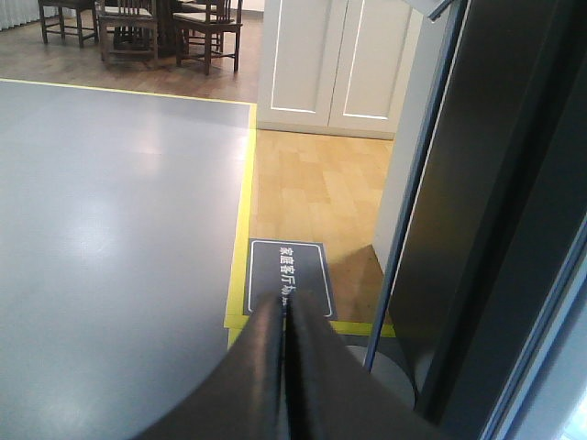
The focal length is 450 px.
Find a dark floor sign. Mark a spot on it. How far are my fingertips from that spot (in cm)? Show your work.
Where the fingertips would meet: pixel (284, 313), depth: about 12.0 cm
Dark floor sign: pixel (284, 268), depth: about 167.7 cm
Ahead = object depth - fingertip depth = 167.7 - 12.0 = 155.7 cm
Right of the fingertips: about 0.4 cm
Down from the fingertips: about 22.1 cm
Distance = sqrt(ahead^2 + right^2 + down^2) = sqrt(155.7^2 + 0.4^2 + 22.1^2) = 157.3 cm
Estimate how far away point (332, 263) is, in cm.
173.3
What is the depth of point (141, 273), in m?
1.591
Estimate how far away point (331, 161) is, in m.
2.611
